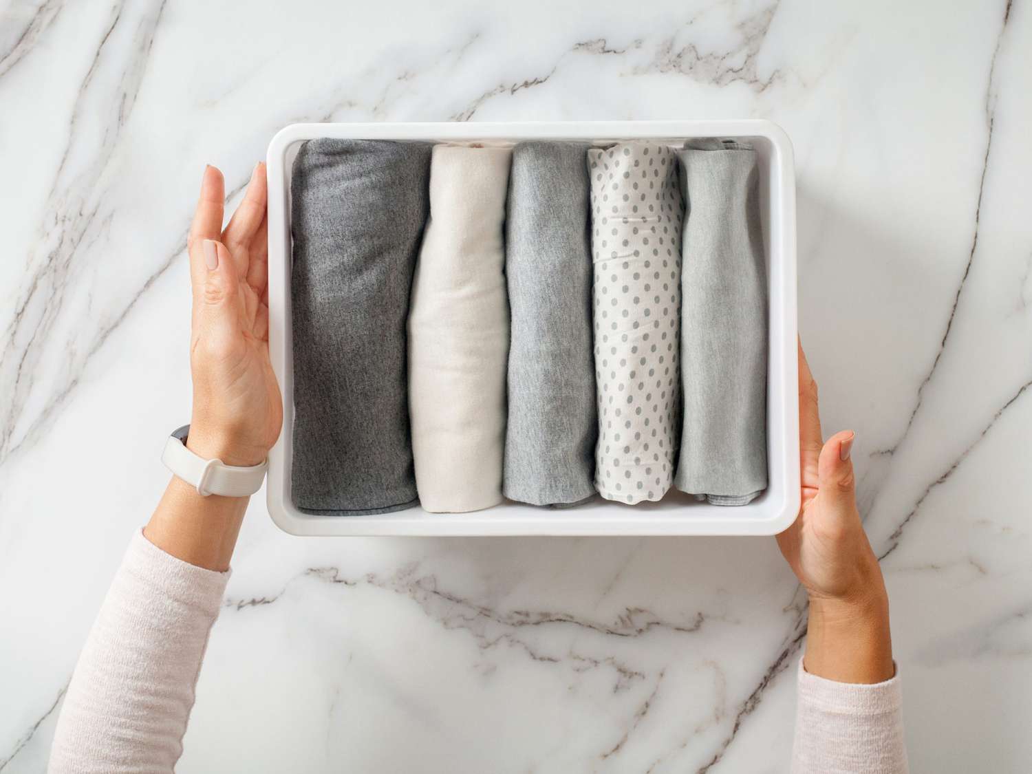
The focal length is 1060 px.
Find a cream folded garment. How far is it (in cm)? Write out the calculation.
Position in the image: (461, 331)
Opposite edges: (455, 511), (468, 148)
Size in pixels = sqrt((468 - 455)^2 + (511 - 148)^2) = 363 px
Real size: about 23.0 cm
Depth = focal length * real size / size in pixels = 1060 * 23.0 / 363 = 67.2 cm
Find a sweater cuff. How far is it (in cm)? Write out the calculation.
Position in the image: (175, 576)
Opposite edges: (126, 550), (221, 600)
Size in pixels = sqrt((221 - 126)^2 + (600 - 550)^2) = 107 px
Real size: about 6.6 cm
Depth = focal length * real size / size in pixels = 1060 * 6.6 / 107 = 65.4 cm
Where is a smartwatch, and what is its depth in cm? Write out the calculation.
Position in the image: (210, 470)
Opposite edges: (162, 452), (258, 489)
Size in pixels = sqrt((258 - 162)^2 + (489 - 452)^2) = 103 px
Real size: about 6.4 cm
Depth = focal length * real size / size in pixels = 1060 * 6.4 / 103 = 65.9 cm
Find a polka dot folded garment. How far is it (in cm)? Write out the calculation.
Position in the image: (637, 319)
Opposite edges: (637, 142), (637, 501)
Size in pixels = 501 - 142 = 359 px
Real size: about 22.5 cm
Depth = focal length * real size / size in pixels = 1060 * 22.5 / 359 = 66.4 cm
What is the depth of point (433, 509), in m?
0.676
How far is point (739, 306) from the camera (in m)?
0.663
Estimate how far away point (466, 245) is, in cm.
66.2
